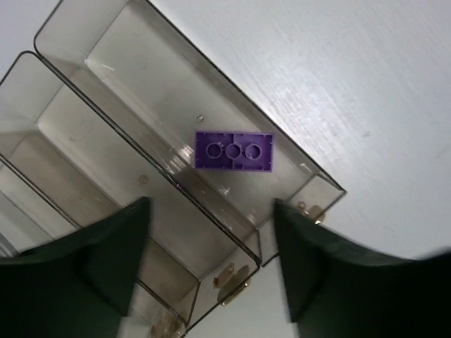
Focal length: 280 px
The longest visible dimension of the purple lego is 62 millimeters.
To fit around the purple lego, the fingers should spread 30 millimeters.
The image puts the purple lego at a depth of 219 millimeters.
